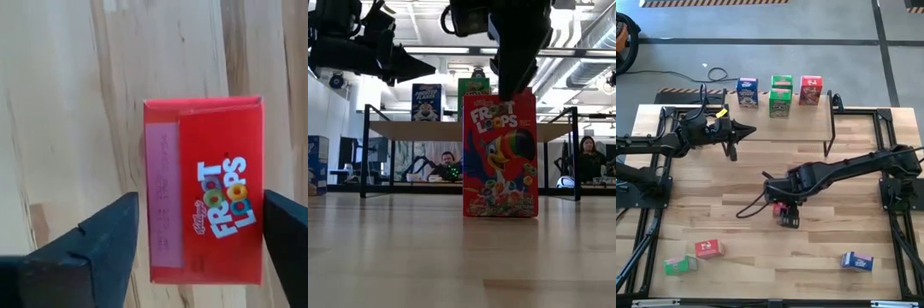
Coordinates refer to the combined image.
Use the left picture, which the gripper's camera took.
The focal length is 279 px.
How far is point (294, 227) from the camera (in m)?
0.08
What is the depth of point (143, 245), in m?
0.23
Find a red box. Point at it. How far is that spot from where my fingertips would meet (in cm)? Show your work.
Where the fingertips would meet: at (203, 201), depth ≈ 10.9 cm
Red box: at (203, 188), depth ≈ 9.9 cm
Forward = object depth − fingertip depth = 9.9 − 10.9 = -1.0 cm
Right of the fingertips ≈ -0.1 cm
Down from the fingertips ≈ -0.6 cm
Total distance = √(forward² + right² + down²) = √((-1.0)² + (-0.1)² + (-0.6)²) = 1.2 cm
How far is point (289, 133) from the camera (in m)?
0.21
